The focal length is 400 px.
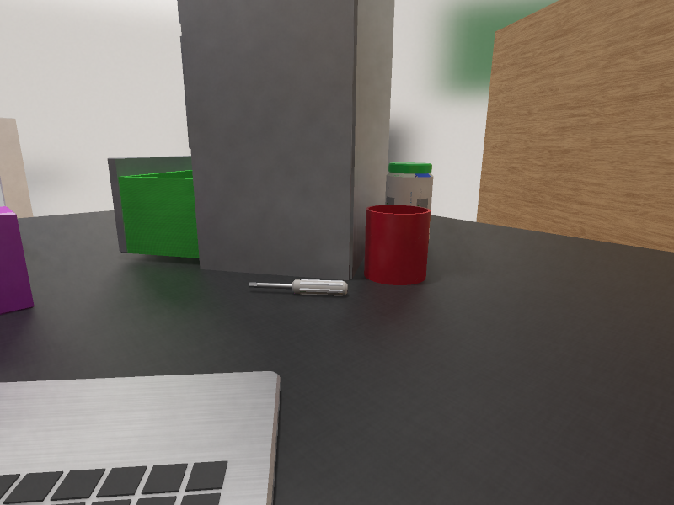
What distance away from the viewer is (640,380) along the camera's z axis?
0.293m

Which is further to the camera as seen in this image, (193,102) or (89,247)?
(89,247)

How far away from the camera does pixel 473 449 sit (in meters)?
0.224

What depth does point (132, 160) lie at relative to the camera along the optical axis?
22.95 inches

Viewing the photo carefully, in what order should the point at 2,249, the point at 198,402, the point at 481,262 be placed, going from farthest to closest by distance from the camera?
the point at 481,262 → the point at 2,249 → the point at 198,402

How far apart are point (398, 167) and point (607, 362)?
0.402m

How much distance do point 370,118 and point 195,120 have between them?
0.796ft

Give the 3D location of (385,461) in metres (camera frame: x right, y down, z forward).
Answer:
(0.026, 0.112, 0.214)

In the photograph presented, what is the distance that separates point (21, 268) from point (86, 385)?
216 millimetres

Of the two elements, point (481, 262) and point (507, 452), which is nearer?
point (507, 452)

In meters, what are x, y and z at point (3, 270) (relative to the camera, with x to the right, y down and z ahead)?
(-0.322, 0.017, 0.388)

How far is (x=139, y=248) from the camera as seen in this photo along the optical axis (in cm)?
57.9

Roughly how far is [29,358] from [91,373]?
0.063 metres

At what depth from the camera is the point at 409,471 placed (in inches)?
8.19

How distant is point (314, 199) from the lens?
19.30 inches

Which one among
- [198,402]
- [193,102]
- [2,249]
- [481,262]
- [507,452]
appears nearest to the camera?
[507,452]

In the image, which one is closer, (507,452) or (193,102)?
(507,452)

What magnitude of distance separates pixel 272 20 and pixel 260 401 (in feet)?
1.335

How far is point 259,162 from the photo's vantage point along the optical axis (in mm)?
493

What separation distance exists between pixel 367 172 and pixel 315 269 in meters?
0.179

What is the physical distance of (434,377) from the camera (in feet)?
0.964

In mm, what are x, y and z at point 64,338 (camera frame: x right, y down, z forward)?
(-235, 75, 347)

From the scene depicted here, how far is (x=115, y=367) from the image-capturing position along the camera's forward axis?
0.993 ft
